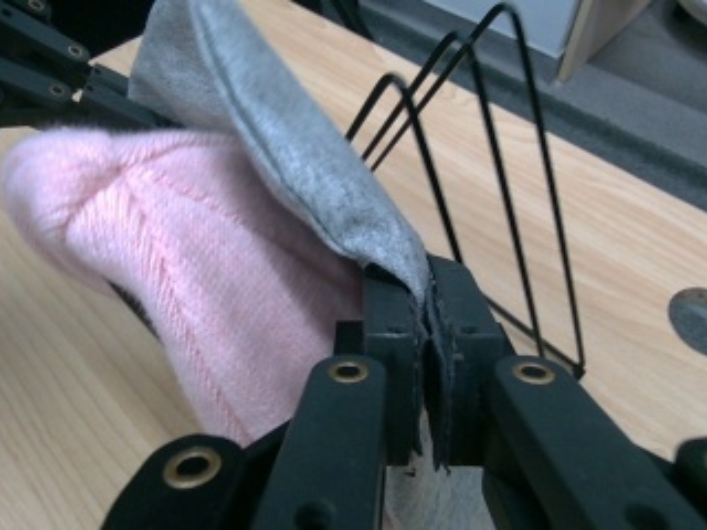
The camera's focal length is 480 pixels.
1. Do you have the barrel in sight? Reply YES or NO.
NO
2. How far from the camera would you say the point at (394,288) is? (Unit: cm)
approx. 9.4 centimeters
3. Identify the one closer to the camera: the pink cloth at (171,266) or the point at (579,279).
the pink cloth at (171,266)
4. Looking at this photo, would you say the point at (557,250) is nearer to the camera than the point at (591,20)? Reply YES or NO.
YES
